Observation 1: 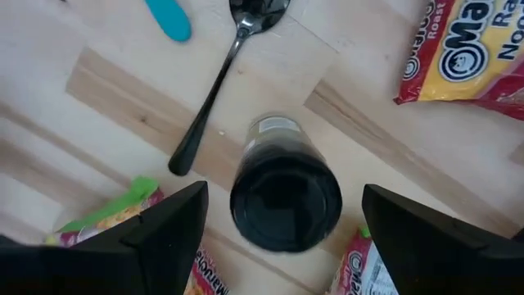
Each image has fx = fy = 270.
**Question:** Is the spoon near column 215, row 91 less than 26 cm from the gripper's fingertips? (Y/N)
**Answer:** Y

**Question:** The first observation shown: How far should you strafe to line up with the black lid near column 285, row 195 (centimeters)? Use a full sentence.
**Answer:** The horizontal offset in the image from the tool tip to the black lid near column 285, row 195 is 0.2 cm to the left.

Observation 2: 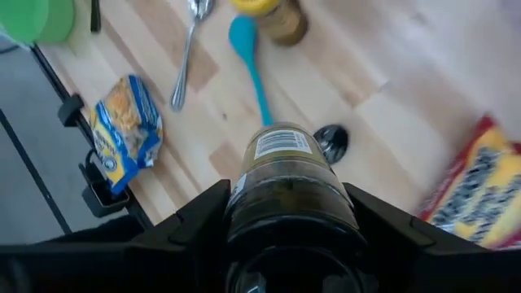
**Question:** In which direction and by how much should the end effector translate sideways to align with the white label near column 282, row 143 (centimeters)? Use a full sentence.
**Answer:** The lateral shift required before the jaws line up with the white label near column 282, row 143 is 0.2 cm to the left.

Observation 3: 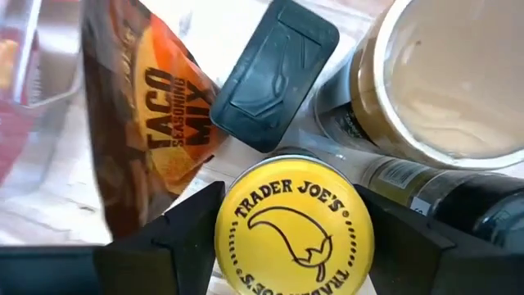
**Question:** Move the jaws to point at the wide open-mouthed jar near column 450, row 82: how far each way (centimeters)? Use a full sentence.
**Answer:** Depth aside, aligning with the wide open-mouthed jar near column 450, row 82 needs a move of 4.2 cm to the right and 4.7 cm up.

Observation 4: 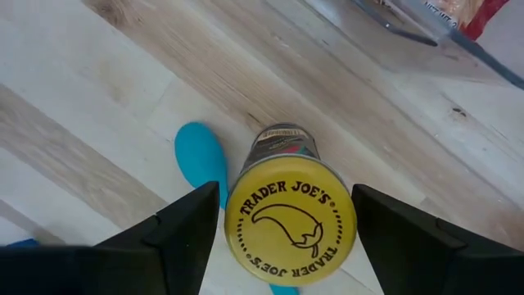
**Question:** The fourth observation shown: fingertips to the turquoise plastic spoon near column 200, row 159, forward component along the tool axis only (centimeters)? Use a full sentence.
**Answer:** Only counting the approach direction, the turquoise plastic spoon near column 200, row 159 is forward of the fingertip plane by 8.2 cm.

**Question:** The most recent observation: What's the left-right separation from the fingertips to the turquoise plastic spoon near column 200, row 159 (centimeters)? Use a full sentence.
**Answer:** Compared with the fingertips, the turquoise plastic spoon near column 200, row 159 sits off to the side by 5.5 cm to the left.

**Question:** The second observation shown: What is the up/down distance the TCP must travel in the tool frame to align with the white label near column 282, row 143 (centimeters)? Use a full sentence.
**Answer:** From the hand camera's perspective, the white label near column 282, row 143 is offset from the gripper centerline by 1.9 cm up.

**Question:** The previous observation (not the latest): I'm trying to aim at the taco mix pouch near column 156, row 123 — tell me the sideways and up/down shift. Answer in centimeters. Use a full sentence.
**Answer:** The in-plane displacement between the gripper axis and the taco mix pouch near column 156, row 123 amounts to 5.4 cm to the left and 2.8 cm up.

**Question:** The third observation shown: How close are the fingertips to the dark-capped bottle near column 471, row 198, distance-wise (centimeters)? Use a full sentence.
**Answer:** The gap between the jaw tips and the dark-capped bottle near column 471, row 198 is about 6.4 cm.

